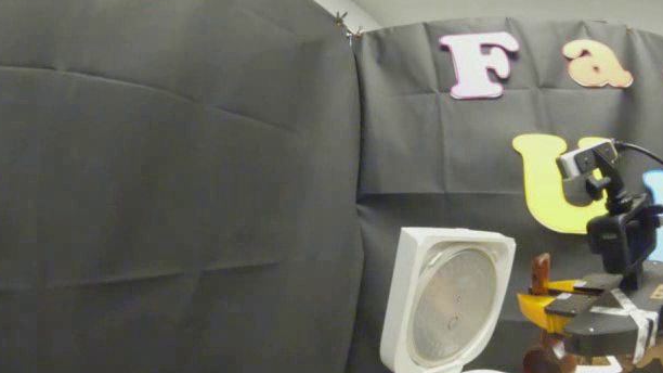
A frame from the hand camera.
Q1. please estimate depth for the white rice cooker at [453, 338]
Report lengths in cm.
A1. Roughly 50.1cm from the viewpoint.

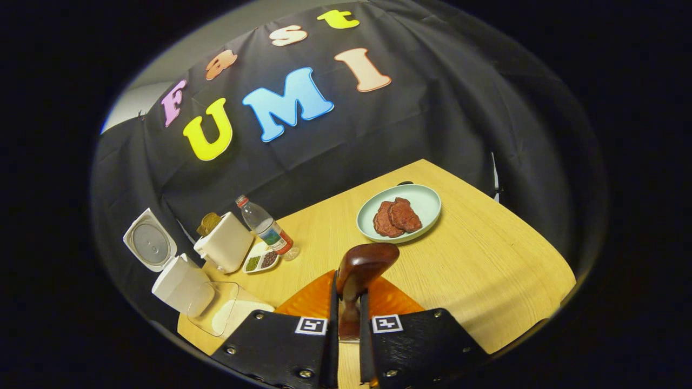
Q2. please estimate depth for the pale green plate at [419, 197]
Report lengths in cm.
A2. Roughly 40.8cm from the viewpoint.

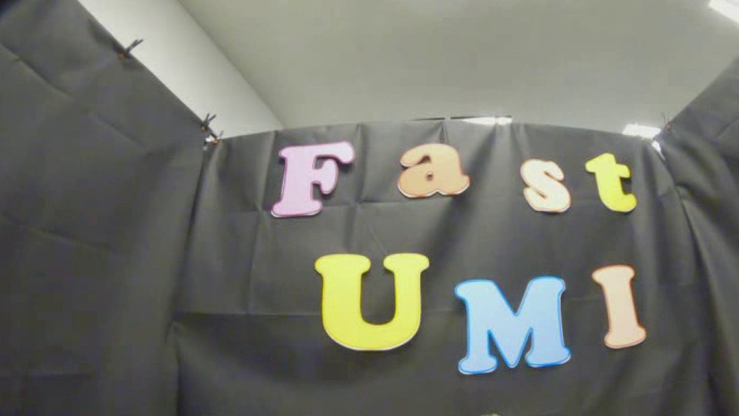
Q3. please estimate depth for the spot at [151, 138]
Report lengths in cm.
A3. Roughly 87.2cm from the viewpoint.

